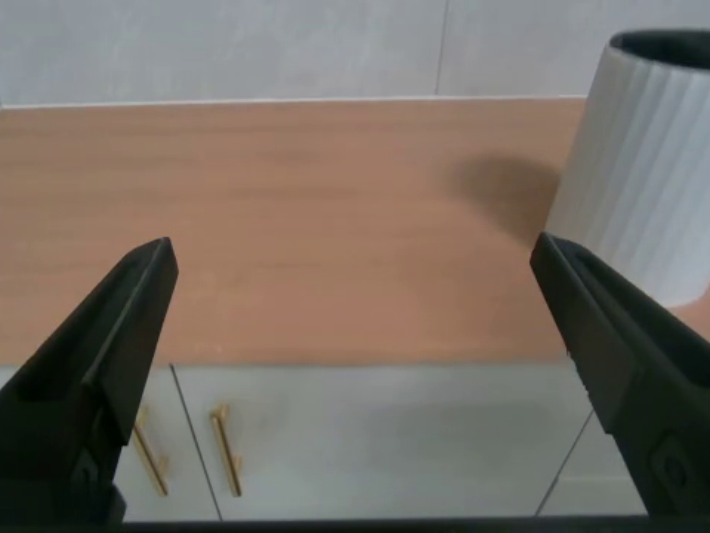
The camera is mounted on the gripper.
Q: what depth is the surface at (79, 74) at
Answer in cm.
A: 79.0 cm
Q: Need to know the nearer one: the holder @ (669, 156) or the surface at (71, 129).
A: the holder @ (669, 156)
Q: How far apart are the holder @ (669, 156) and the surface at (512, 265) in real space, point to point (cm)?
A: 15.3 cm
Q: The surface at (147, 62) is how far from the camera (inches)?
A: 31.1 in
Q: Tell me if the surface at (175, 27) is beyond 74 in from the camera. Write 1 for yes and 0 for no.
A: 0
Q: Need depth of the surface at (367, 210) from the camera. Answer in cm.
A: 54.2 cm
